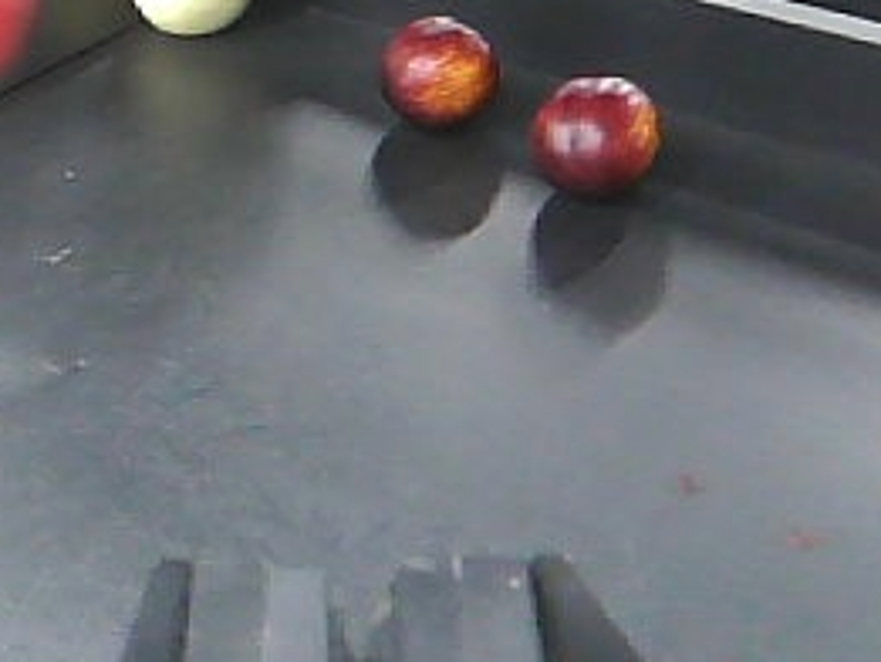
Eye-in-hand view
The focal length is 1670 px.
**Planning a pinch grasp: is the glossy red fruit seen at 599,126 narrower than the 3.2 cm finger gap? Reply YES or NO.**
NO

